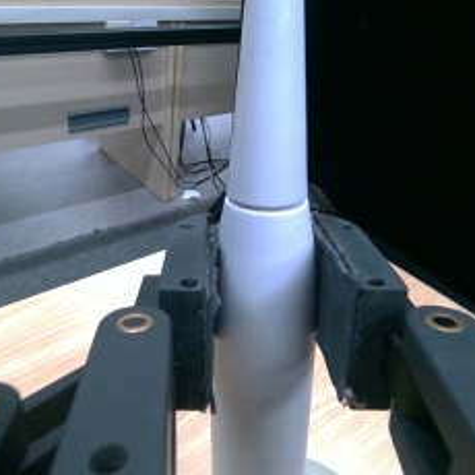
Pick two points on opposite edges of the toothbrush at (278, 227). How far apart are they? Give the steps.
Physical size ≈ 2.0 cm
Endpoints: (218, 226), (313, 228)
Apparent size = √((313 - 218)² + (228 - 226)²) = 95 px
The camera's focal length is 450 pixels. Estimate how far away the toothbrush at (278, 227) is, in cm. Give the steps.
Distance = focal length · physical size / apparent size = 450 · 2.0 / 95 = 9.5 cm
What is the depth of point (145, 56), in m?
1.443
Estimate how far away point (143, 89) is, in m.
1.504
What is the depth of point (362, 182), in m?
0.947
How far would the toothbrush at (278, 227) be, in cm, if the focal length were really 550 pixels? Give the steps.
Distance = focal length · physical size / apparent size = 550 · 2.0 / 95 = 11.6 cm
